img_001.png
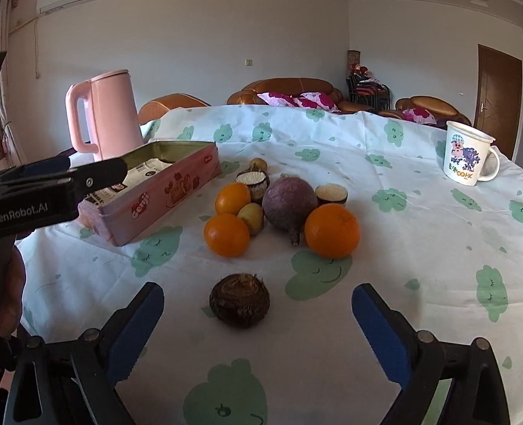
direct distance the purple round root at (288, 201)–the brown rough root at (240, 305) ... 9.6 cm
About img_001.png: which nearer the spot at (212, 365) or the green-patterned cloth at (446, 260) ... The spot at (212, 365)
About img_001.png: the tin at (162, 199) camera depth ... 25.3 cm
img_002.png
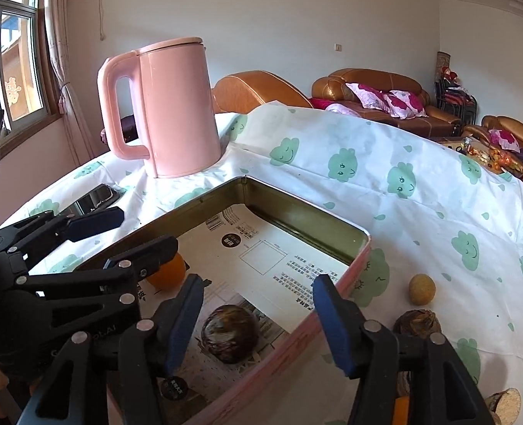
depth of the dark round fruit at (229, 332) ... 13.2 cm
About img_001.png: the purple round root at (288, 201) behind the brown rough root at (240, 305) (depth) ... 6.3 cm
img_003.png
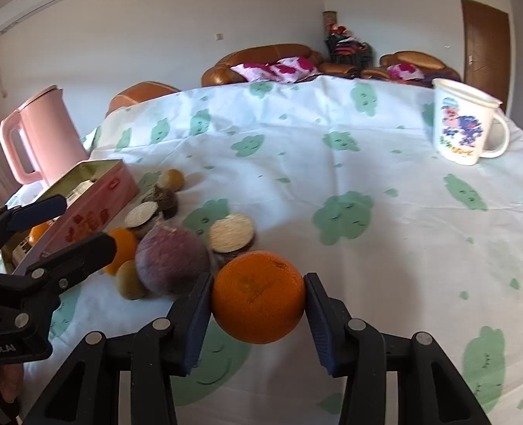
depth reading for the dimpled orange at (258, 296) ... 9.4 cm
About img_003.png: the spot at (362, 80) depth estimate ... 33.1 cm
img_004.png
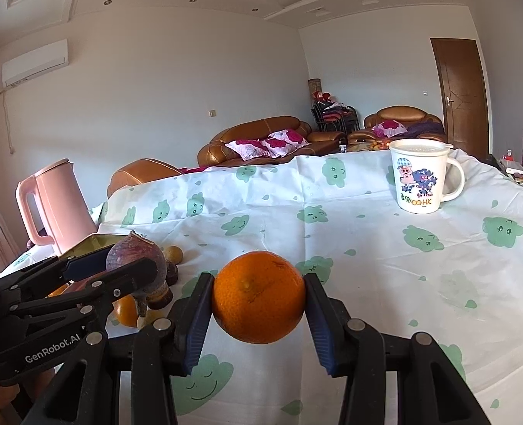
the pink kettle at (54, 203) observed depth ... 39.2 cm
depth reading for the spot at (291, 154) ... 277.0 cm
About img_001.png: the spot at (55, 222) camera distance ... 7.8 cm
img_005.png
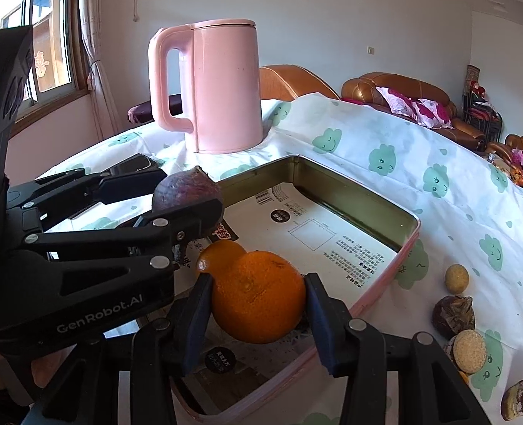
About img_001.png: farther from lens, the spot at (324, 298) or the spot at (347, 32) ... The spot at (347, 32)
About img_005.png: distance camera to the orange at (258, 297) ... 9.5 cm
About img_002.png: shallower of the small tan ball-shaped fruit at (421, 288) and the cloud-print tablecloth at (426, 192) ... The small tan ball-shaped fruit
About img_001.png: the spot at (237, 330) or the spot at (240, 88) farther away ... The spot at (240, 88)
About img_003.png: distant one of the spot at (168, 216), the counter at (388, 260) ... The spot at (168, 216)
